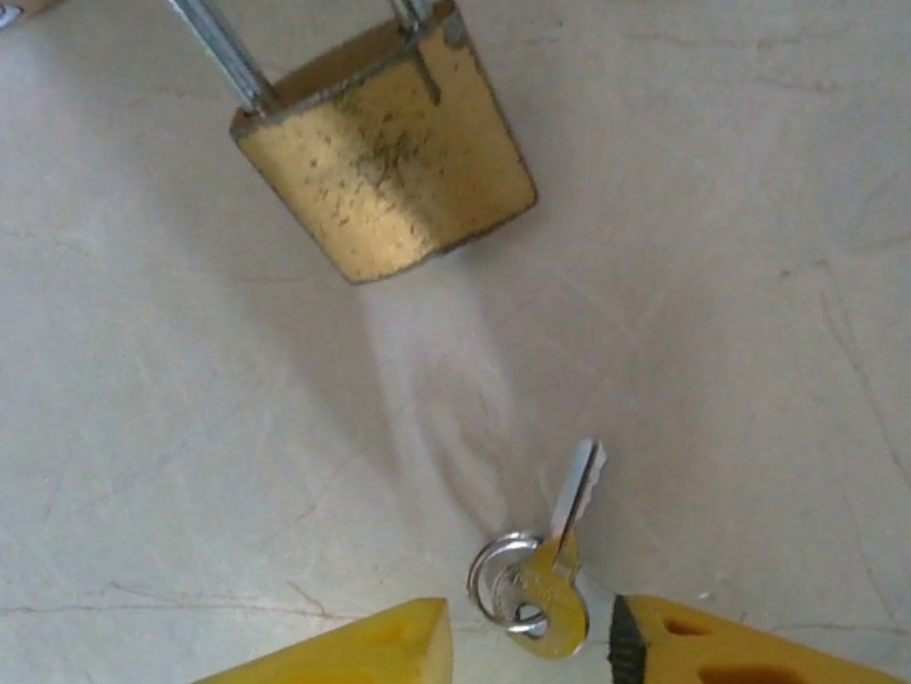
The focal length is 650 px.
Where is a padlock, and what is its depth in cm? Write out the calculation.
Location: (385, 163)
Edge pixels: (241, 150), (471, 40)
Span in pixels = sqrt((471 - 241)**2 + (150 - 40)**2) = 255 px
True span ~ 2.9 cm
Distance from the camera = focal length * true span / span in pixels = 650 * 2.9 / 255 = 7.4 cm
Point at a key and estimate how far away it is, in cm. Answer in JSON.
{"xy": [555, 568], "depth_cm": 9.5}
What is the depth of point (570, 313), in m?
0.095
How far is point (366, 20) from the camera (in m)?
0.095
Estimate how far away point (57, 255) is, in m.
0.104
